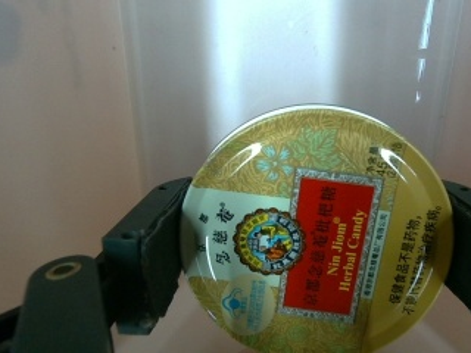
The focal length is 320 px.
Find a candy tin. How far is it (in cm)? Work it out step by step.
Position in the image: (317, 230)
Endpoints: (181, 228), (451, 228)
Size in the image = 451 - 181 = 270 px
True size ≈ 5.9 cm
Depth = focal length × true size / size in the image = 320 × 5.9 / 270 = 7.0 cm
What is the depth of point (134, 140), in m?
0.148
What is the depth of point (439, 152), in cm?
15.1
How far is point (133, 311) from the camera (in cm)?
6.1
